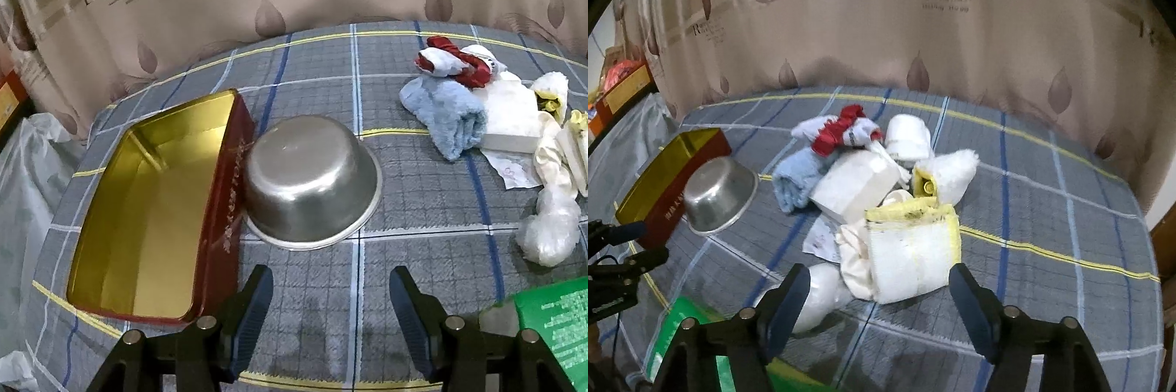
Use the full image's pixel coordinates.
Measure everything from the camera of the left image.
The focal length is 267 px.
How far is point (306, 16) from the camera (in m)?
0.36
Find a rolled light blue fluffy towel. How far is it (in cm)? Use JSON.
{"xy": [448, 115], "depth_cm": 19.3}
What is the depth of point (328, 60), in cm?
34.2
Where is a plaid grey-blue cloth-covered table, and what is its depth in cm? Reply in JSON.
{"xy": [335, 290], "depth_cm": 17.6}
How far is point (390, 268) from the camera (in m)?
0.18
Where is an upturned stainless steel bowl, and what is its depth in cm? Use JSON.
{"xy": [311, 182], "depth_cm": 18.2}
